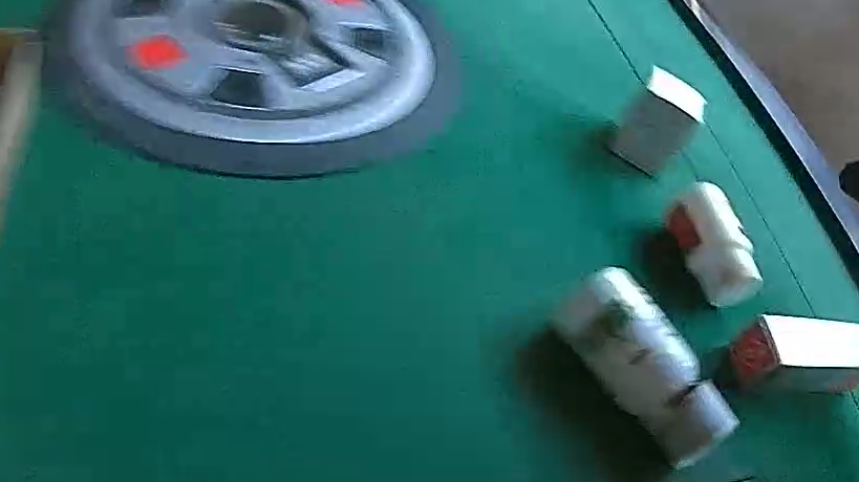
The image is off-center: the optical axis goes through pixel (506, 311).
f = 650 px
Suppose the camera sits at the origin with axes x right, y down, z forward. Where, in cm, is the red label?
(8.9, -4.6, 31.5)
